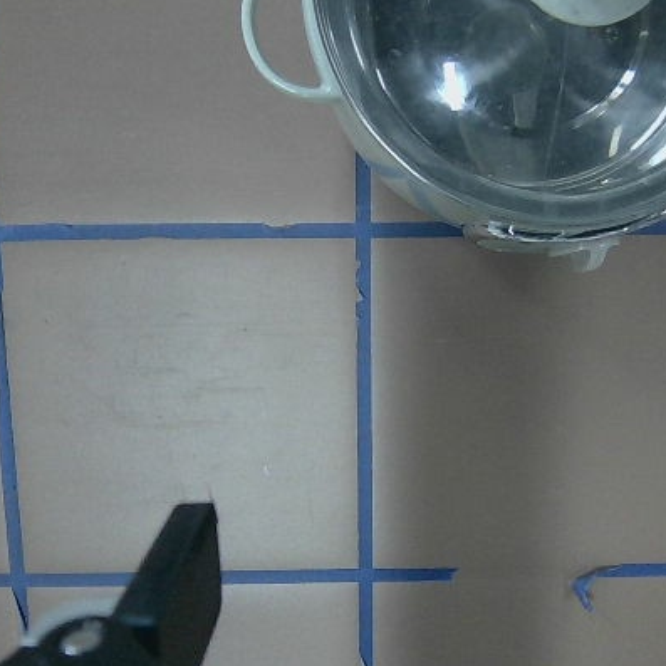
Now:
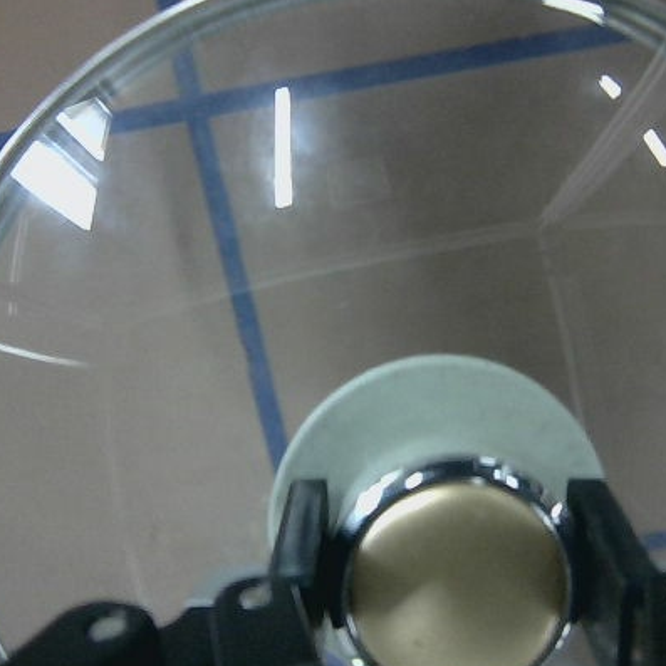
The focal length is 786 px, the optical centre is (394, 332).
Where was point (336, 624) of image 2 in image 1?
moved
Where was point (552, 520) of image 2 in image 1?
moved
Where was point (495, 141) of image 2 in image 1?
out of view
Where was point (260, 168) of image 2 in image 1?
out of view
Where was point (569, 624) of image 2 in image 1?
moved
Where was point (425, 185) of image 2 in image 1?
out of view
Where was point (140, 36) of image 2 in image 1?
out of view
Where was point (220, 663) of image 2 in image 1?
on the gripper
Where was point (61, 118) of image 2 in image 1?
out of view
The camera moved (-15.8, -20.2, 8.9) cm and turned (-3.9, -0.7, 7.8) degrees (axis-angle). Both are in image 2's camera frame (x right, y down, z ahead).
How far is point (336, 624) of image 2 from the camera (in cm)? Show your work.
Match in image 1: it moved, so can't triangulate
Depth ≈ 13.8 cm
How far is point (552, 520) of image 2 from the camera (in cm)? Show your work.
Match in image 1: it moved, so can't triangulate
Depth ≈ 13.3 cm
